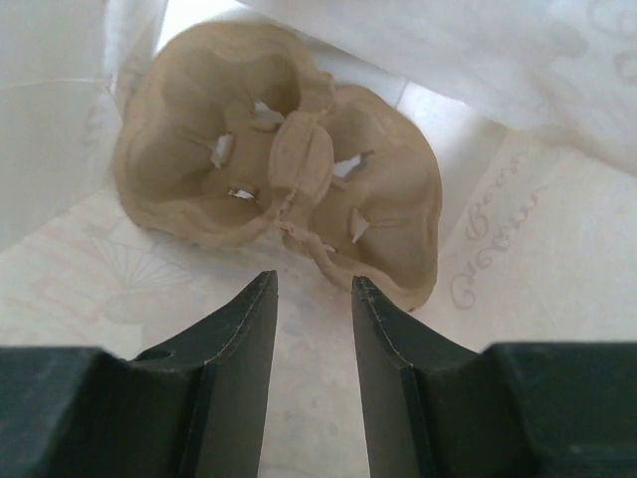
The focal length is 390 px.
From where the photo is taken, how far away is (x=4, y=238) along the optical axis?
244mm

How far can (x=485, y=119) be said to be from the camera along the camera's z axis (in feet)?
0.594

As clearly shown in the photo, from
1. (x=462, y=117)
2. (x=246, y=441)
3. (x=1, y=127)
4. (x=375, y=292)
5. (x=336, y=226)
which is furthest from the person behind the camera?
(x=1, y=127)

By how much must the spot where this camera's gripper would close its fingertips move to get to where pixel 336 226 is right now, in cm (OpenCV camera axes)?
(0.9, -2.2, -0.3)

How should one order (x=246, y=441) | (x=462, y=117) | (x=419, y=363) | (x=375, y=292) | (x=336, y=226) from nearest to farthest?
(x=419, y=363), (x=246, y=441), (x=375, y=292), (x=336, y=226), (x=462, y=117)

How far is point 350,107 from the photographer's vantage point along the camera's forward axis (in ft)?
0.468

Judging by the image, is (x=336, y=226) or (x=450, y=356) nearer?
(x=450, y=356)

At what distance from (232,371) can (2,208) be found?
0.249 metres

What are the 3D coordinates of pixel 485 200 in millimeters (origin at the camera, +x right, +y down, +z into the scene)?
(81, -19, 190)

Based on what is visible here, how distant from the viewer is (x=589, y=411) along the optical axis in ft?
0.101

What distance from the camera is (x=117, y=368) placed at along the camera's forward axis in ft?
0.127

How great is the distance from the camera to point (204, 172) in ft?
0.505

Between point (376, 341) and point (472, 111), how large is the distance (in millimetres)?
136

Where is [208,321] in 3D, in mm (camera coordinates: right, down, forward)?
(-28, 20, 96)

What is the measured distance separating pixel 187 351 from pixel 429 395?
48 millimetres

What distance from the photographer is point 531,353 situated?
0.111 ft

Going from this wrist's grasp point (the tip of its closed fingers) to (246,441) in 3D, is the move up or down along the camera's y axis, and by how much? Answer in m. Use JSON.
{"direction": "down", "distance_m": 0.029}

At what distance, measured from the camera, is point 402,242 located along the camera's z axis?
0.148m

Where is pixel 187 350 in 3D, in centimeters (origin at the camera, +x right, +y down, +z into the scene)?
(-2.6, 2.2, 7.7)

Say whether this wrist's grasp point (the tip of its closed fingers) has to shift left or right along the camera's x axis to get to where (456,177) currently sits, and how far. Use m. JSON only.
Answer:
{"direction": "right", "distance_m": 0.069}

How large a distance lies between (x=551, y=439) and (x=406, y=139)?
132 millimetres

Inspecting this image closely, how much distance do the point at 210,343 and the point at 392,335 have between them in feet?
0.130

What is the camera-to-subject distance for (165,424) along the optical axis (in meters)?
0.051

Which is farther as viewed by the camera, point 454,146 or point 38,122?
point 38,122

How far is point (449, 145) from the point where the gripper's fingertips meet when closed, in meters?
0.095

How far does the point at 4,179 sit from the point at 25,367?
0.265m
